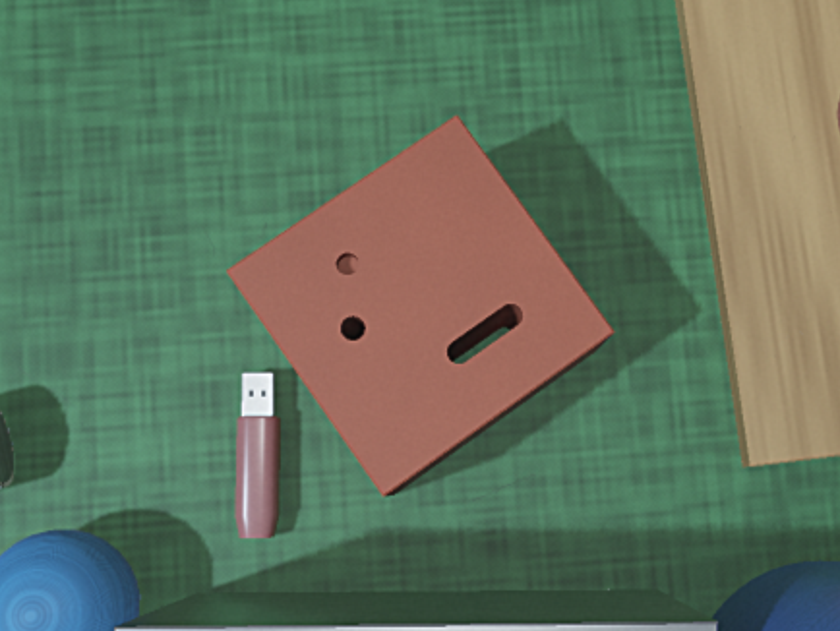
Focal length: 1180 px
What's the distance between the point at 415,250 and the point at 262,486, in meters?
0.080
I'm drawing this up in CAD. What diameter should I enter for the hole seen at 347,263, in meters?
0.006
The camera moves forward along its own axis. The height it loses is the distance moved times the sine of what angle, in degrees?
82
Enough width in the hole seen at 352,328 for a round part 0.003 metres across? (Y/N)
Y.
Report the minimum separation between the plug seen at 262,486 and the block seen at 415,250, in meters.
0.008
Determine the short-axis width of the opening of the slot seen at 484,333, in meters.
0.006
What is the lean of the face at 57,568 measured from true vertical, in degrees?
53
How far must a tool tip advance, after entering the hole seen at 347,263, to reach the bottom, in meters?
0.005
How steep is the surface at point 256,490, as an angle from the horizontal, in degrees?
2
